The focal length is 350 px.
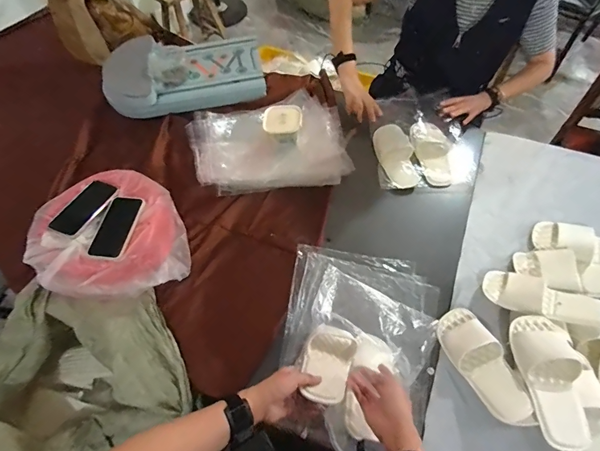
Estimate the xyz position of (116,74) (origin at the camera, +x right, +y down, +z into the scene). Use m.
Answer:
(-0.591, -0.485, 1.114)

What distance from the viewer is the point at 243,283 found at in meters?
0.867

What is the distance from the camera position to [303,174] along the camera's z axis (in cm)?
94.7

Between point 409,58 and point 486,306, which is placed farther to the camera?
point 409,58

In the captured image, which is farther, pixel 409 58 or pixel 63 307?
pixel 409 58

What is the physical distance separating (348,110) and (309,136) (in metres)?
0.164

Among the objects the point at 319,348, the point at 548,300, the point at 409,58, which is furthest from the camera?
the point at 409,58

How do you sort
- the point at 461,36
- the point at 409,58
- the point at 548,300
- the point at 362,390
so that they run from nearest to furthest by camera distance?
1. the point at 362,390
2. the point at 548,300
3. the point at 461,36
4. the point at 409,58

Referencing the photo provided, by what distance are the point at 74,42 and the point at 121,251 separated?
2.701 feet

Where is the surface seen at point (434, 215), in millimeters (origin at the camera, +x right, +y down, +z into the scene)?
(350, -26, 907)

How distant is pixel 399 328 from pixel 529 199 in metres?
0.495

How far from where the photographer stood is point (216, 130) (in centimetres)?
102.5

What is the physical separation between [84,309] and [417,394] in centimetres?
75.4

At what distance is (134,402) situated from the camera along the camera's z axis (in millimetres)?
697

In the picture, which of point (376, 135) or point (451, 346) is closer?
point (451, 346)

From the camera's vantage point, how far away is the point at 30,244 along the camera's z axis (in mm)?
743

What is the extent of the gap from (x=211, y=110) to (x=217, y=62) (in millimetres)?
184

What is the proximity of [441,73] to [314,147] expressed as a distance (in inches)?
19.57

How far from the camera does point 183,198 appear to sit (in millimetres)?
959

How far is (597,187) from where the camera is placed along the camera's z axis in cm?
86.7

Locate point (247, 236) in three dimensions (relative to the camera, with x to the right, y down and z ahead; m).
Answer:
(-0.135, 0.028, 0.882)

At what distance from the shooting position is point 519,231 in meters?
0.857

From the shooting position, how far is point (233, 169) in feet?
3.101
